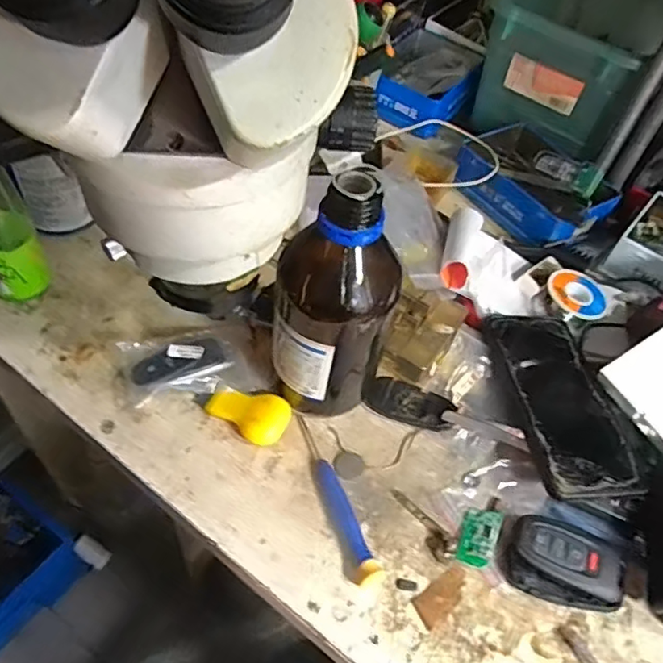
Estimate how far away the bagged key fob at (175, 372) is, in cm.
42.8
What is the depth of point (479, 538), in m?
0.378
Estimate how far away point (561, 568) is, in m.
0.365
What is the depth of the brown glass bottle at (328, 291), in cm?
36.7
